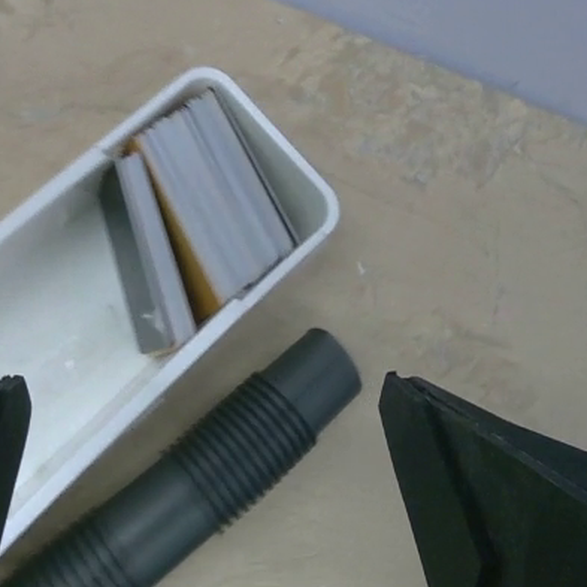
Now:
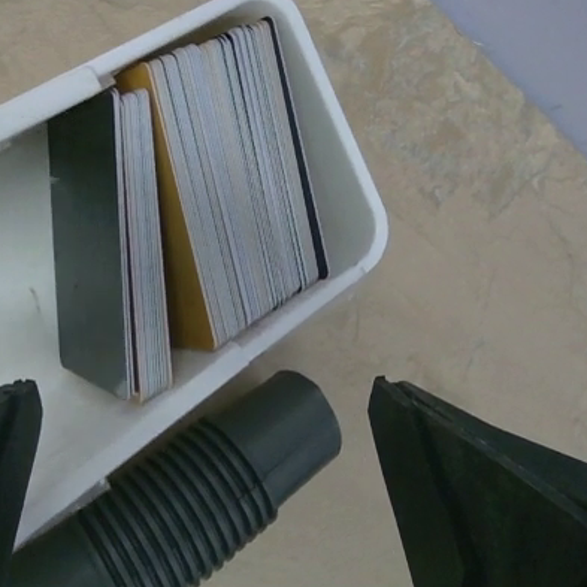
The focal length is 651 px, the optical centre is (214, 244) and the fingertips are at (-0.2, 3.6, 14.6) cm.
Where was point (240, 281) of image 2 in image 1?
[229, 257]
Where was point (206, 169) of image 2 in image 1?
[190, 192]
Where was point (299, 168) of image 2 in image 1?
[258, 177]
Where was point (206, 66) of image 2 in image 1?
[176, 128]
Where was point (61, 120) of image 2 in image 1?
[103, 189]
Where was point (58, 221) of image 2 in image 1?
[118, 255]
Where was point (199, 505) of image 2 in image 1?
[253, 433]
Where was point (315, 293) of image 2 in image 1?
[290, 255]
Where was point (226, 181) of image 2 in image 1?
[206, 197]
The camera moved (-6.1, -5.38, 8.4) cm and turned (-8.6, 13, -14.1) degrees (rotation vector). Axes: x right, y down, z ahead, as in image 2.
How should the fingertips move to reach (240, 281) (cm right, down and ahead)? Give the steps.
In image 1: (229, 257)
Lens distortion: small
Corrected for the turn = (229, 257) rotated by (8.6, -13, 14.1) degrees = (89, 143)
Parallax in x = 89 − 240 = -151 px
Pixels from centre = 89 − 214 = -125 px
Depth = (focal length × move right − pixels from centre × move ahead) / parallax = (651 × (-6.1) − (-125) × 8.4) / (-151) = (-3971.1 − (-1050)) / (-151) = -2921.1 / (-151) = 19.3 cm
Right of the camera = (x − centre x) × depth / focal length = (240 − 214) × 19.3 / 651 = 0.8 cm
Down from the camera = (y − centre y) × depth / focal length = (281 − 244) × 19.3 / 651 = 1.1 cm
Offset = (right, down, depth) − fingertips = (0.8, 1.1, 19.3) − (-0.2, 3.6, 14.6) = (1.0, -2.5, 4.7) cm
Between the fingers? no
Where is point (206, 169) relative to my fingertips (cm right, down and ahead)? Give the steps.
In image 1: (190, 192)
Lens distortion: small
Corrected for the turn = (190, 192) rotated by (8.6, -13, 14.1) degrees = (64, 65)
Parallax in x = 64 − 206 = -142 px
Pixels from centre = 64 − 214 = -150 px
Depth = (focal length × move right − pixels from centre × move ahead) / parallax = (651 × (-6.1) − (-150) × 8.4) / (-142) = (-3971.1 − (-1260)) / (-142) = -2711.1 / (-142) = 19.1 cm
Right of the camera = (x − centre x) × depth / focal length = (206 − 214) × 19.1 / 651 = -0.2 cm
Down from the camera = (y − centre y) × depth / focal length = (169 − 244) × 19.1 / 651 = -2.2 cm
Offset = (right, down, depth) − fingertips = (-0.2, -2.2, 19.1) − (-0.2, 3.6, 14.6) = (0.0, -5.8, 4.5) cm
Between the fingers? no
